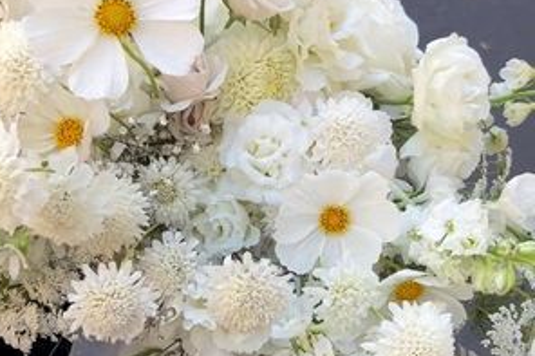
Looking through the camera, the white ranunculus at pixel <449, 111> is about eighty-six centimetres away.
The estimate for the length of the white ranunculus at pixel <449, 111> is six centimetres.
